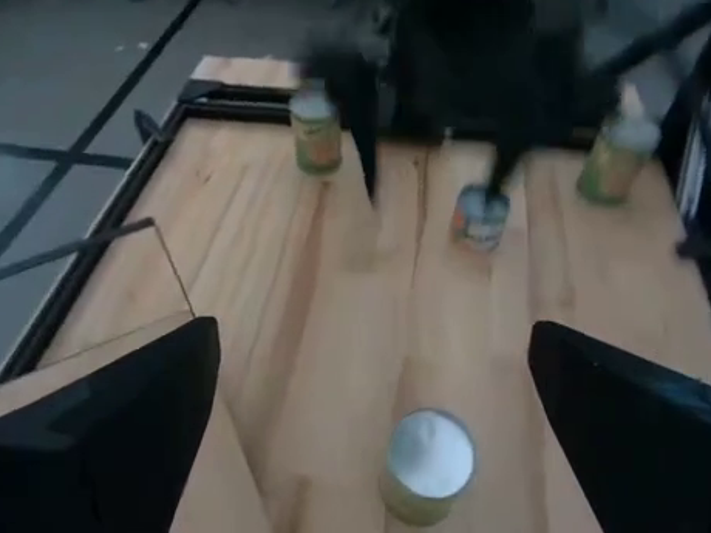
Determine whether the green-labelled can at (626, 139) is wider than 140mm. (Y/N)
N
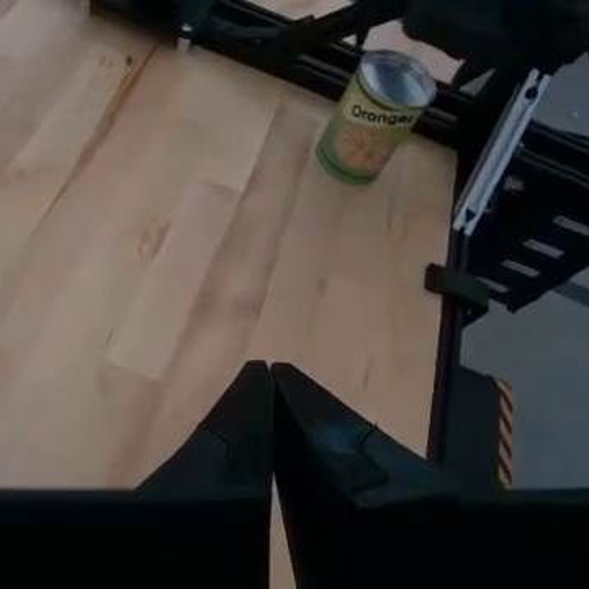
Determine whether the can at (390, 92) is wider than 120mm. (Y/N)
N
